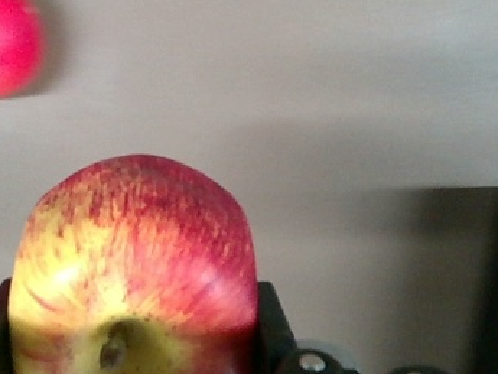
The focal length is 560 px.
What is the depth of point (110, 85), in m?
0.353
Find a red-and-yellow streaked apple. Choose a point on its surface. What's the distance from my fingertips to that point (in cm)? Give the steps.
Where the fingertips would meet: pixel (136, 324), depth ≈ 16.4 cm
Red-and-yellow streaked apple: pixel (133, 308), depth ≈ 12.5 cm
Ahead = object depth - fingertip depth = 12.5 - 16.4 = -3.9 cm
Right of the fingertips ≈ 0.2 cm
Down from the fingertips ≈ -1.9 cm
Straight-line distance = √(ahead² + right² + down²) = √((-3.9)² + 0.2² + (-1.9)²) = 4.3 cm
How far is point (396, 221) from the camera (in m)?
0.351
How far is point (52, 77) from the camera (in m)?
0.354
